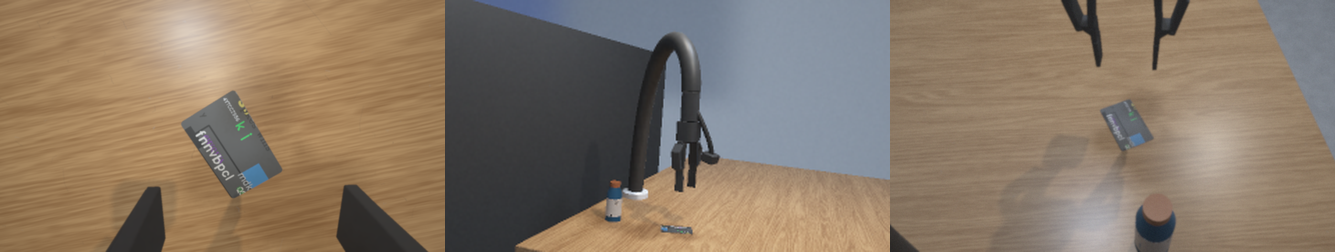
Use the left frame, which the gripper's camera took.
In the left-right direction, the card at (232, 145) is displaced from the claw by 0.1 in to the left.
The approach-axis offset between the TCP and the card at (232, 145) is 4.5 in.
